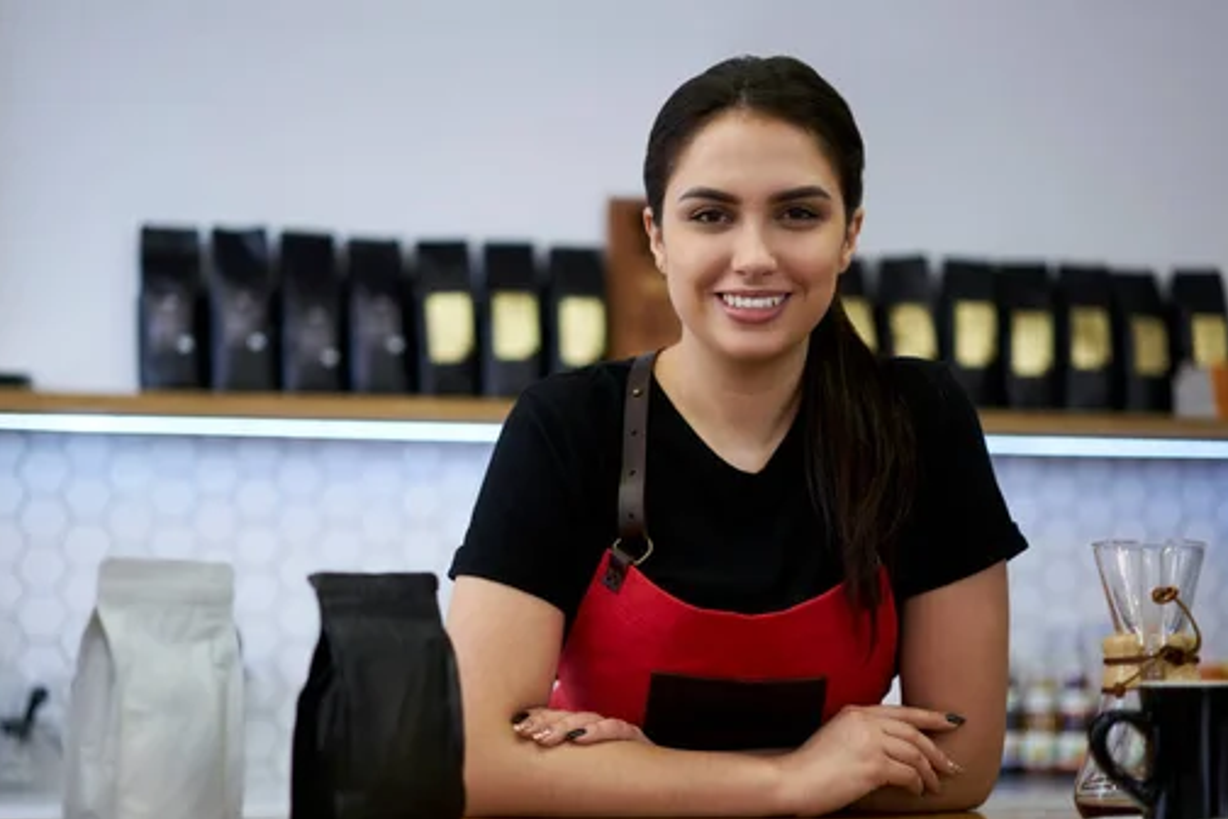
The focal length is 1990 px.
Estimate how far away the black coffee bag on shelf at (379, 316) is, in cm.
313.9
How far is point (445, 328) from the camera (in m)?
3.152
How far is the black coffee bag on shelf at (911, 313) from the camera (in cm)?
334.6
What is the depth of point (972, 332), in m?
3.359
